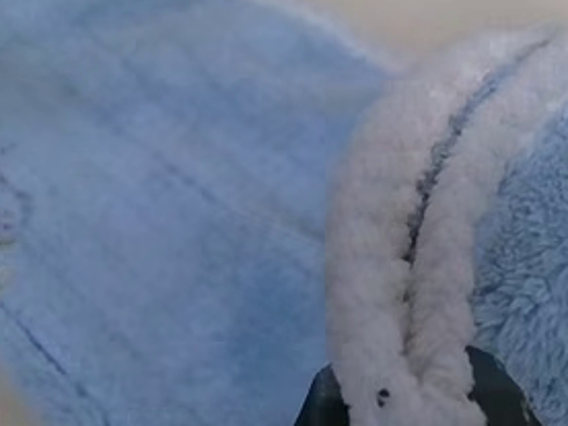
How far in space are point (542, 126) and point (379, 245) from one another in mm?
28

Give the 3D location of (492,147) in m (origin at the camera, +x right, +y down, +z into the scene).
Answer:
(0.023, -0.007, 0.092)

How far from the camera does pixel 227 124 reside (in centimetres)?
18.7

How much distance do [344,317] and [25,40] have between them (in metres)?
0.174

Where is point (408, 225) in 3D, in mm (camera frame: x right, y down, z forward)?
(13, 1, 86)

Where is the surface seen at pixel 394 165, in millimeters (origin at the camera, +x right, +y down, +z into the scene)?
(12, -5, 92)

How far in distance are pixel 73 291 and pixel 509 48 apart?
0.098 m

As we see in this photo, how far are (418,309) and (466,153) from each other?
2.2 cm

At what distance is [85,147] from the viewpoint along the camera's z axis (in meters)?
0.192

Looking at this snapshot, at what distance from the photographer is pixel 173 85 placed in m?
0.202

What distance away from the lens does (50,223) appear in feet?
0.580

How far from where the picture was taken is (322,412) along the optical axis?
71 mm

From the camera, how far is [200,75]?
7.96 inches

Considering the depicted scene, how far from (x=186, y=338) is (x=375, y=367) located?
3.04 inches

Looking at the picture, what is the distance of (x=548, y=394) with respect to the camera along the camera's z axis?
3.75 inches

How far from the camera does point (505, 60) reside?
0.101 meters

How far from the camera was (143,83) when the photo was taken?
0.672 ft

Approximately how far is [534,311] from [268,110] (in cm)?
9.9
